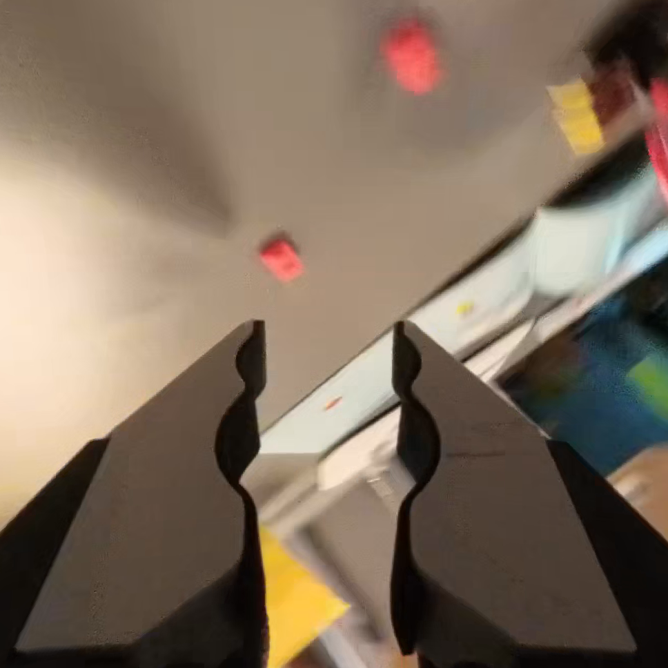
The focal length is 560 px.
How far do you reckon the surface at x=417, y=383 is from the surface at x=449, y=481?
28 mm
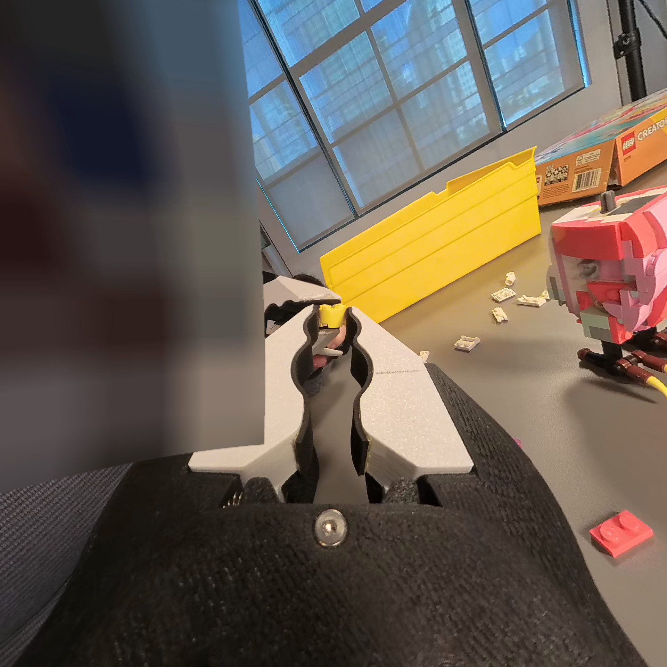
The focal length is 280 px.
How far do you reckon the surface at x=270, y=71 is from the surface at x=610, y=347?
3335 mm
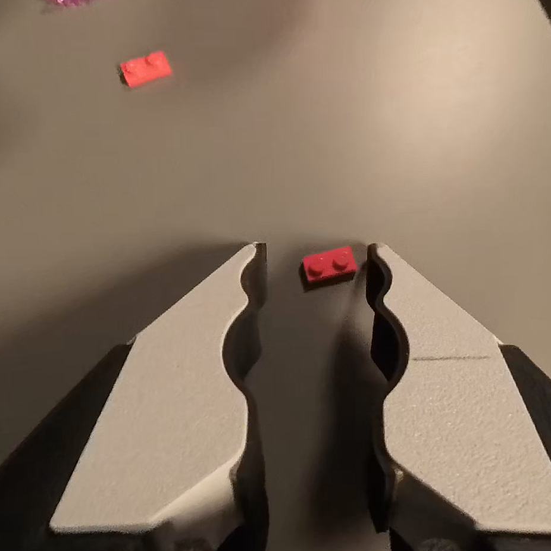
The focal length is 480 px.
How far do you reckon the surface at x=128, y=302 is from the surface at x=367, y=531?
98 mm
